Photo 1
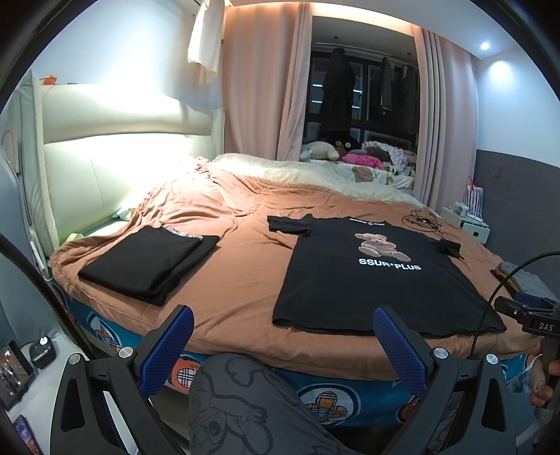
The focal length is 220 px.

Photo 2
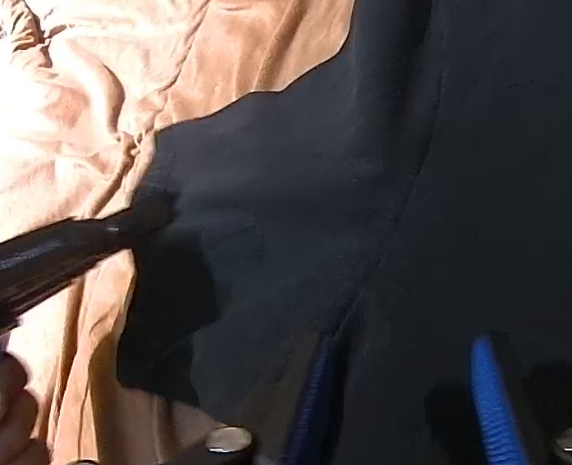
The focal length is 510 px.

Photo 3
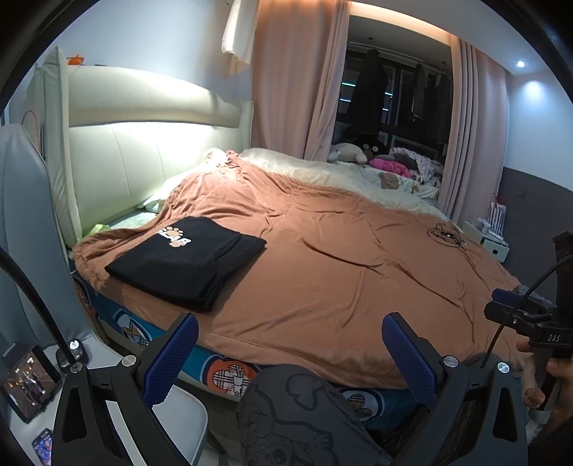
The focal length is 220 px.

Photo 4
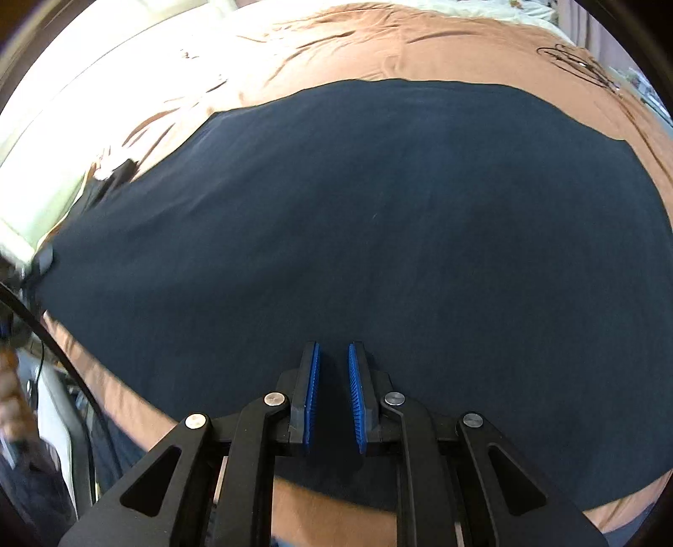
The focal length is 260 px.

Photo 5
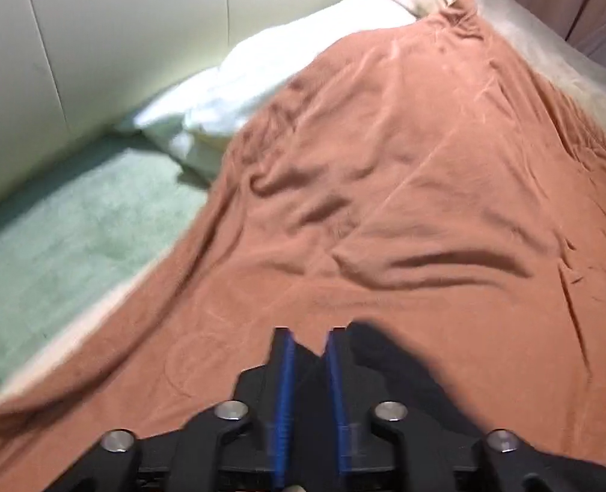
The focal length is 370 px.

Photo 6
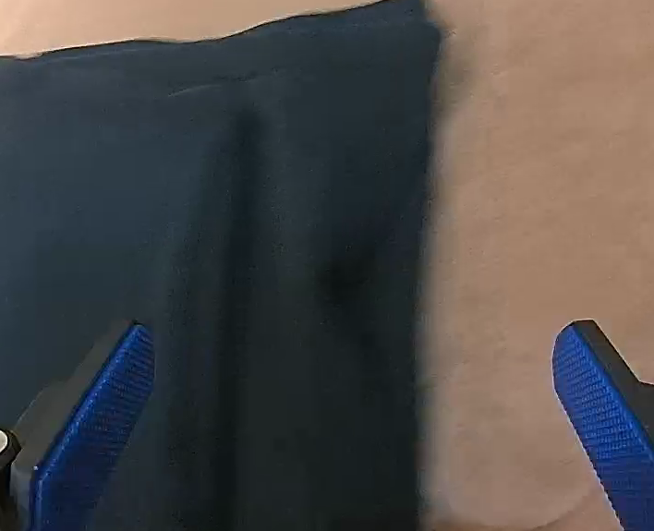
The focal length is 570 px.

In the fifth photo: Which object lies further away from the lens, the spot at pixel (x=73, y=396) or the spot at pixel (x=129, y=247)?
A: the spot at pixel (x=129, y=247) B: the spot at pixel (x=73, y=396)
A
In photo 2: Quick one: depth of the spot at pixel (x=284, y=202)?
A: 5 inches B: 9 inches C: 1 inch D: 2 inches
B
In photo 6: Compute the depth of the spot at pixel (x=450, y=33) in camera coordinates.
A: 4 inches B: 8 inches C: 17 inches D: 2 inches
B
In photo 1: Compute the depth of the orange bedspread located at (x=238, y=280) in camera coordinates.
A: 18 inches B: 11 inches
A
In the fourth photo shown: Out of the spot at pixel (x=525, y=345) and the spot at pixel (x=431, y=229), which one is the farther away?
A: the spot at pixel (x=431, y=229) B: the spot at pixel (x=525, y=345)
A
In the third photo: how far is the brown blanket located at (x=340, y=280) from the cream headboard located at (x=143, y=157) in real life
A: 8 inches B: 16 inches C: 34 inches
C
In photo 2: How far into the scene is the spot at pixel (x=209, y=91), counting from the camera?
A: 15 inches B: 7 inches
A
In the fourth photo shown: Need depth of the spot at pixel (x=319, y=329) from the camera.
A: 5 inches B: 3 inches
A
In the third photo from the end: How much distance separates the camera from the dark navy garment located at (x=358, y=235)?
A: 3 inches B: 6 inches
B
